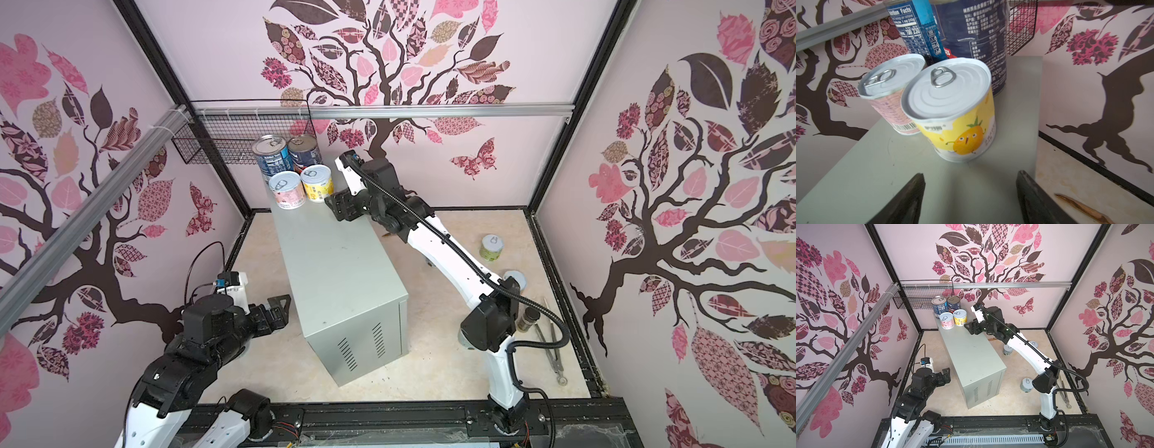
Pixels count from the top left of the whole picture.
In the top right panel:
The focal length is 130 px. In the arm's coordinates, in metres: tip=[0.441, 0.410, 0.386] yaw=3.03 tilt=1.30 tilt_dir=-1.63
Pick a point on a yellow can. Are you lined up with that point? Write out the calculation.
Yellow can: at (957, 119)
Where the gripper would land if lowered straight down: (971, 185)
Offset right in the picture ~ 0.000 m
Offset up in the picture ~ 0.018 m
Picture right, in the arm's axes = (cos(yaw), sin(yaw)) = (cos(3.03), sin(3.03)) = (-0.994, 0.111)
Picture up, in the arm's axes = (-sin(yaw), cos(yaw)) = (-0.111, -0.994)
Move = offset right * picture right + offset up * picture up = 0.000 * (-0.994, 0.111) + 0.018 * (-0.111, -0.994) = (-0.002, -0.018) m
Target = tip + move = (0.441, 0.410) + (-0.002, -0.018) = (0.439, 0.392) m
Distance to move = sqrt((-0.002)**2 + (-0.018)**2) = 0.018 m
Lined up (within 0.02 m)? 0.018 < 0.02, so yes
